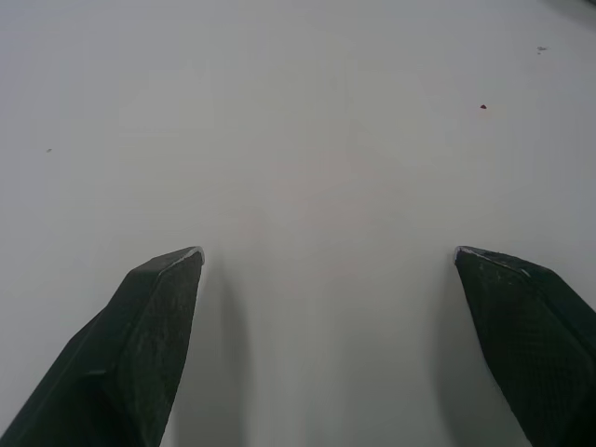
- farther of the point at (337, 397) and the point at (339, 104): the point at (339, 104)
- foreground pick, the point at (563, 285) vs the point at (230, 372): the point at (563, 285)
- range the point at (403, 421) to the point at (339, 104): 10.1 cm
